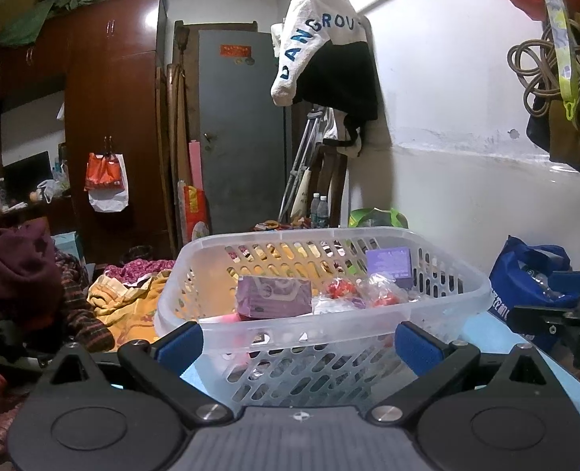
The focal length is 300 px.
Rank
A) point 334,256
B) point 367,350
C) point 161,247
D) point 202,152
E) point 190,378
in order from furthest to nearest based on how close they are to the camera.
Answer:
point 202,152 → point 161,247 → point 334,256 → point 190,378 → point 367,350

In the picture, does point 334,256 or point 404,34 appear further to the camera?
point 404,34

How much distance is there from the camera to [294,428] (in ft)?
0.175

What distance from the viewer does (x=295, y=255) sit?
36.7cm

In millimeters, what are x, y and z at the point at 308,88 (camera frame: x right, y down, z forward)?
(72, -605, 1114)

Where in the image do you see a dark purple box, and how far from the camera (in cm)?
(275, 297), 25.6 cm

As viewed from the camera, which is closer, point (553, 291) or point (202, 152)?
point (553, 291)

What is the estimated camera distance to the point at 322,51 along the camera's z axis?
1062 millimetres

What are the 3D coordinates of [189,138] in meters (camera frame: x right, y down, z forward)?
(-0.907, -0.883, 2.473)

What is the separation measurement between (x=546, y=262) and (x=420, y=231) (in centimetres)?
57.8

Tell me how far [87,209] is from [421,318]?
2462 millimetres

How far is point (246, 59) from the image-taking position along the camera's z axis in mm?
2296

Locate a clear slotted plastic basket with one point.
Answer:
(450,261)

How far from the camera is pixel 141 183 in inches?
81.01

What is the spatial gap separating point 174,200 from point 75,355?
249.6cm

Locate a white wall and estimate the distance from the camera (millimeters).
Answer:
(478,94), 710 millimeters

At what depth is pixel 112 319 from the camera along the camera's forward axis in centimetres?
84.7

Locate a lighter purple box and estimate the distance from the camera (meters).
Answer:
(390, 263), 0.320 meters

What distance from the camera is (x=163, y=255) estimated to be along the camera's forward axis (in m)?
2.249

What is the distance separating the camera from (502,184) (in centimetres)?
69.3

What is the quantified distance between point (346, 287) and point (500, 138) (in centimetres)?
74.2
